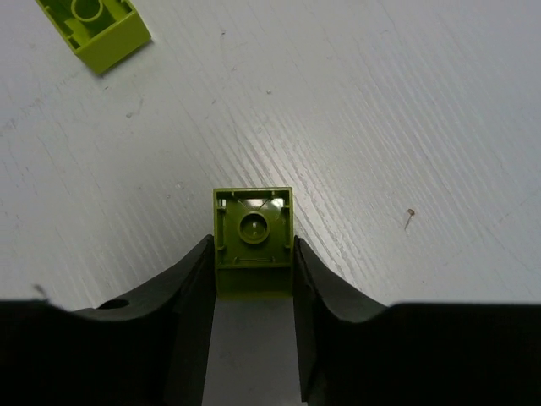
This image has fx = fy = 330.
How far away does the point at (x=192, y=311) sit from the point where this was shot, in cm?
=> 9.3 centimeters
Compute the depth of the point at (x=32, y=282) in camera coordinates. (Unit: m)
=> 0.149 meters
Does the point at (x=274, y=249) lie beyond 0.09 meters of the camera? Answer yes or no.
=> yes
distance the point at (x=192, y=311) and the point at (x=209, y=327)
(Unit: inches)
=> 1.2 inches
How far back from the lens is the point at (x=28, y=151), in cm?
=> 15.4 centimeters
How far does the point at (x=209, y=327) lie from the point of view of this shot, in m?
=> 0.120 meters
